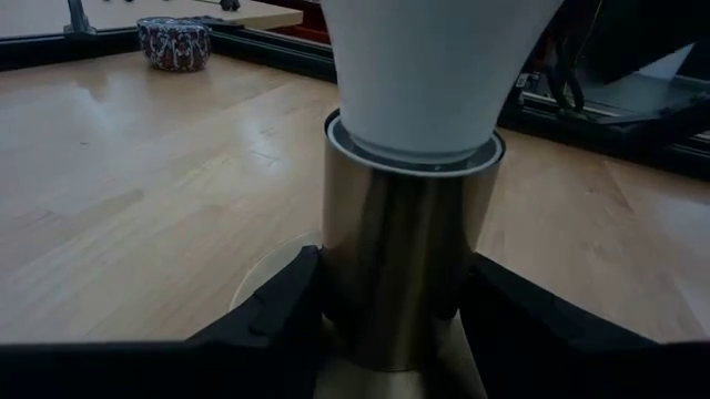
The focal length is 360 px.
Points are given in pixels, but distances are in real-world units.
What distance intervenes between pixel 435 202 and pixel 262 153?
0.593 feet

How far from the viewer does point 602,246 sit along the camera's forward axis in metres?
0.202

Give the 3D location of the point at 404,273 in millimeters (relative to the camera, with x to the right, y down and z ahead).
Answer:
(11, 17, 85)

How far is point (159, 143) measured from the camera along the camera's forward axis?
0.224 meters

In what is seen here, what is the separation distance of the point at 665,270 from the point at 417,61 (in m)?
0.210

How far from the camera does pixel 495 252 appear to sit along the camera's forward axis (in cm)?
18.4

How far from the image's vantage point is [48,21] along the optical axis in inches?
15.56

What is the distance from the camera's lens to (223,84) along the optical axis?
1.085ft

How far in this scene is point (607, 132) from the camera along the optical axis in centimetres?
31.6

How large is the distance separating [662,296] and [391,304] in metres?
0.165

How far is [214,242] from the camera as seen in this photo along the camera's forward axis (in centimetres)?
16.0

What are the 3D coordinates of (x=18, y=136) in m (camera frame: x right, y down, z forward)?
(-0.196, -0.038, 0.205)

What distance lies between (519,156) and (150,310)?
0.276m

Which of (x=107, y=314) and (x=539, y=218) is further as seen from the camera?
(x=539, y=218)

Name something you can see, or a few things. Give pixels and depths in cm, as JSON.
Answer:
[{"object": "silvery socket barrel", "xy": [405, 244], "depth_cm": 8.0}]

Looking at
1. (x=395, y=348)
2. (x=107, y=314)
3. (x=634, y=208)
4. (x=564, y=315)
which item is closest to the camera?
(x=564, y=315)

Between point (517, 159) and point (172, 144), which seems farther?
point (517, 159)

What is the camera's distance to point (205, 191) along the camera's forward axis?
19.1 cm
